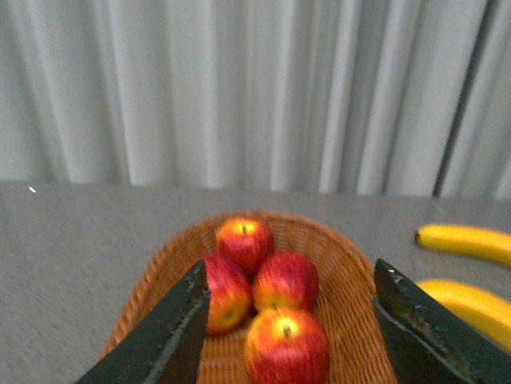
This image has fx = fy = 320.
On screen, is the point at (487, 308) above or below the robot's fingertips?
Below.

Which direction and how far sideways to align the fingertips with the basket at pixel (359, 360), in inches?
Right by 3.3 inches.

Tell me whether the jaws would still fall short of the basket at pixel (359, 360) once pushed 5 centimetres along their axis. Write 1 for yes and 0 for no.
1

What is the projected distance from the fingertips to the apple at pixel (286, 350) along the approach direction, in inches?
2.6 inches.

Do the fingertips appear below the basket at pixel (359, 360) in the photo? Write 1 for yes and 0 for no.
0.

